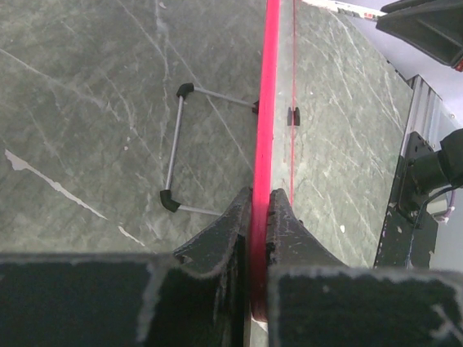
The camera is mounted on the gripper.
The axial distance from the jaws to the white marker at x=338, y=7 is 24.0cm.
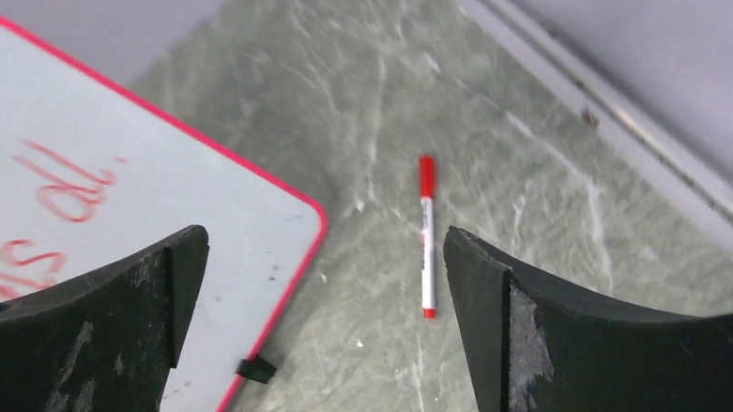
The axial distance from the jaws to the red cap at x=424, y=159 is 17.2cm.
